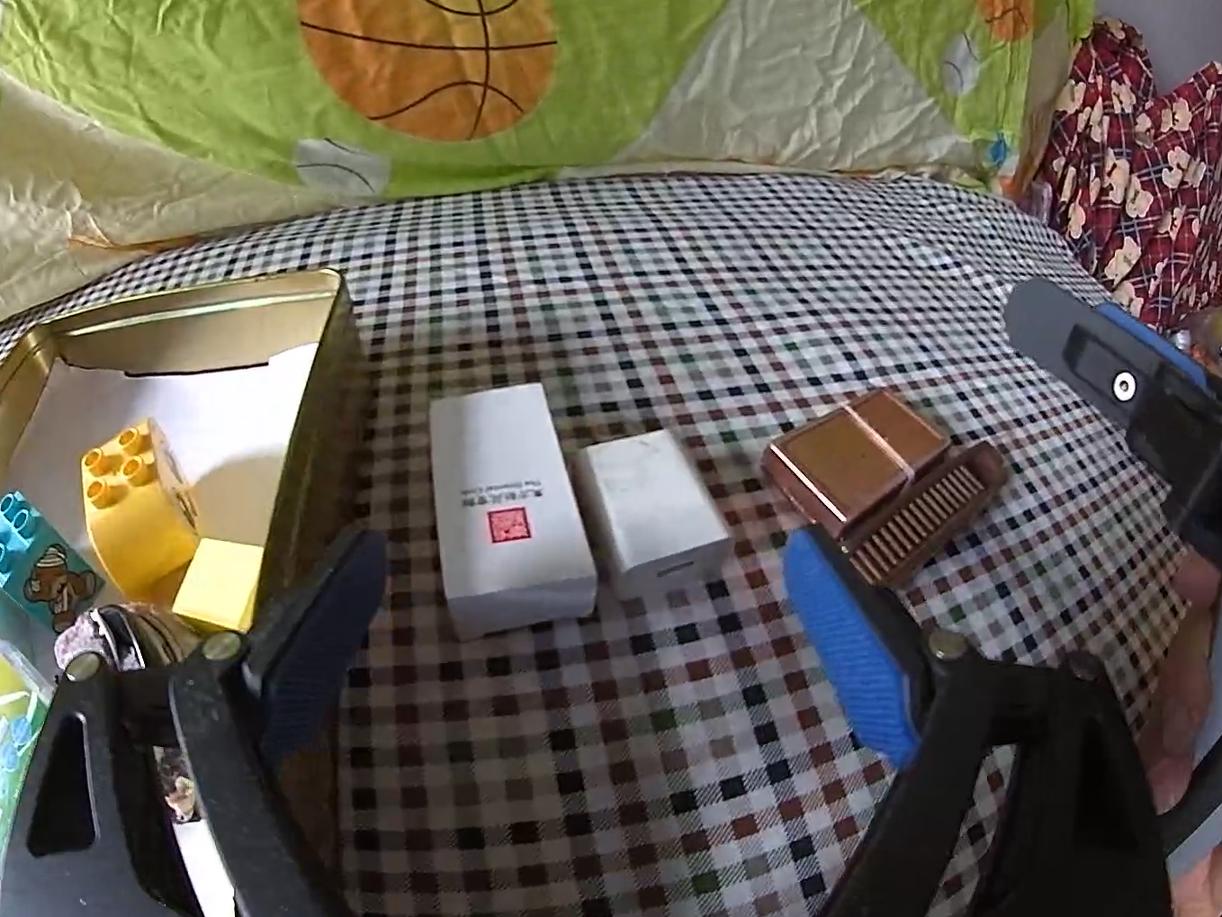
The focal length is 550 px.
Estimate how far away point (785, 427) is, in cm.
21.3
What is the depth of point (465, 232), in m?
0.32
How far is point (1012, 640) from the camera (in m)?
0.13
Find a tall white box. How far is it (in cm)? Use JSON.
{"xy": [516, 555], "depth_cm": 13.9}
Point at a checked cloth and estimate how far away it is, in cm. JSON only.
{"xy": [660, 763], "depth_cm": 11.8}
